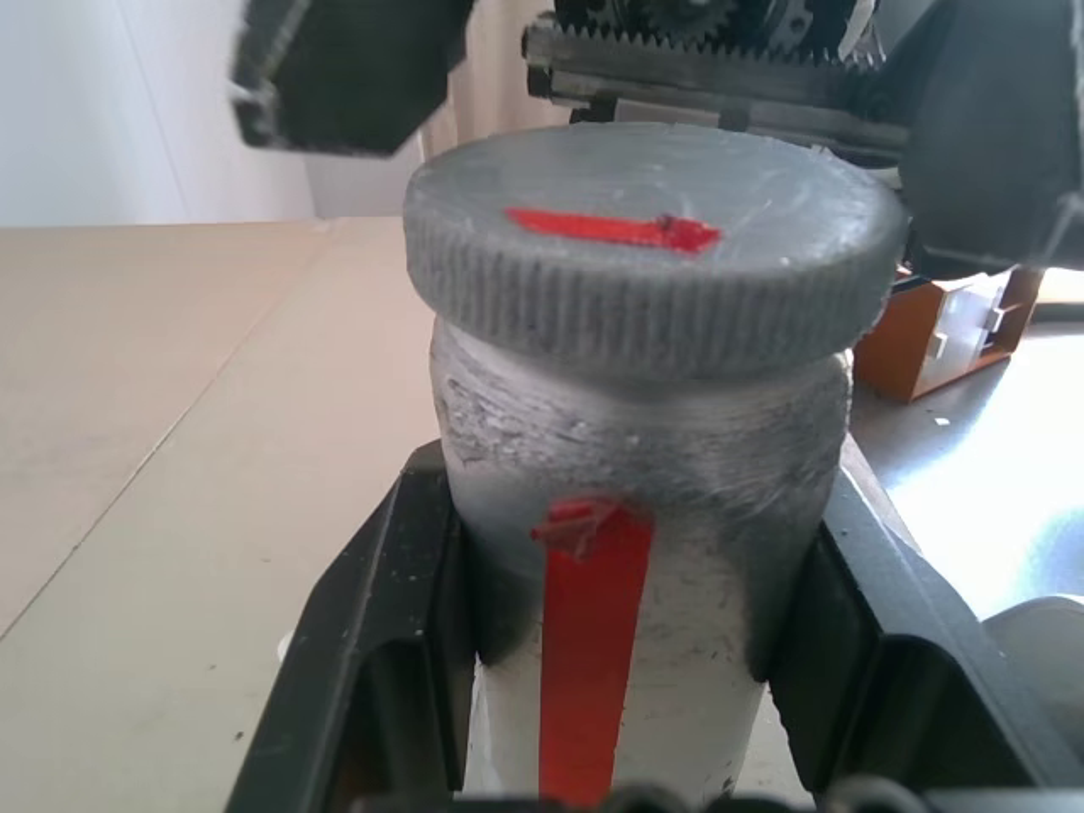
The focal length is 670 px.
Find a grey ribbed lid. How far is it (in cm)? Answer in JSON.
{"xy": [622, 305], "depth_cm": 5.1}
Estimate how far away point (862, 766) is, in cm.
6.5
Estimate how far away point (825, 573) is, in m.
0.067
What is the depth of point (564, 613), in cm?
6.5
